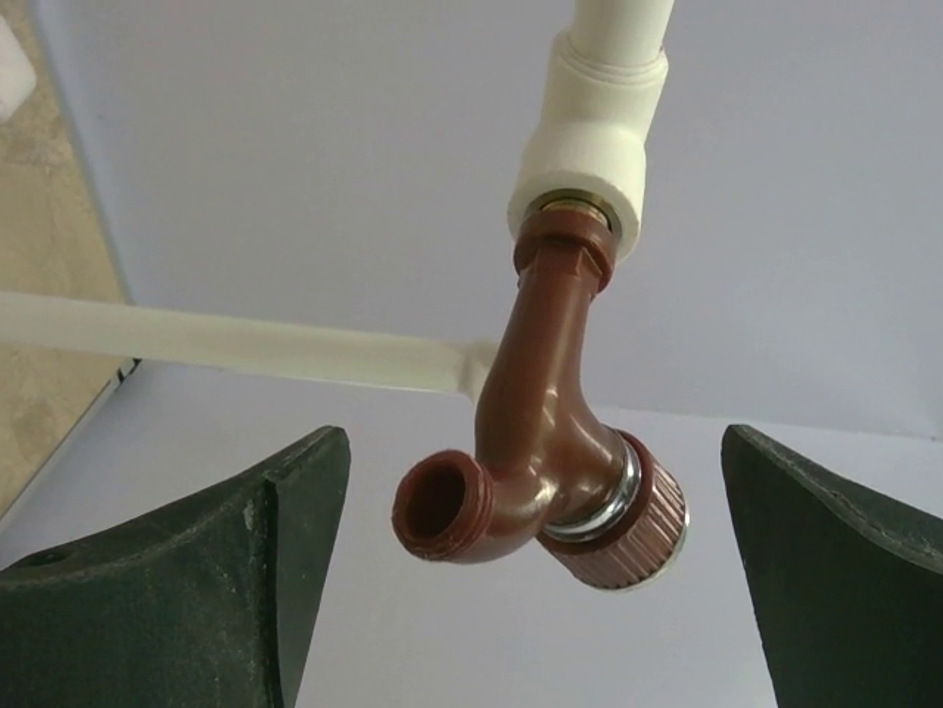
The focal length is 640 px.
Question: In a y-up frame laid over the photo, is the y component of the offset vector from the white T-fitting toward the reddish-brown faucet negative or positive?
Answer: negative

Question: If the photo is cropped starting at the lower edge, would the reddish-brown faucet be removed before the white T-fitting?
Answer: yes

